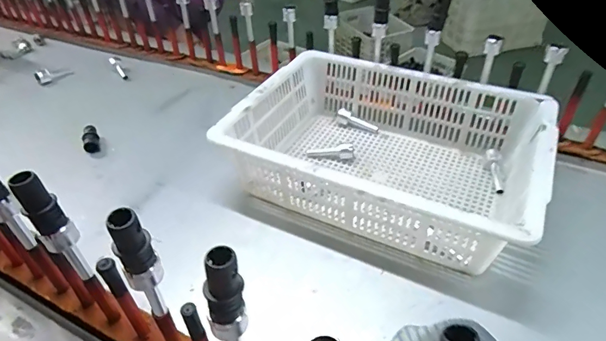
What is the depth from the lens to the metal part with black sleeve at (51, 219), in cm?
43.0
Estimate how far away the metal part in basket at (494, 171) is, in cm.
75.7
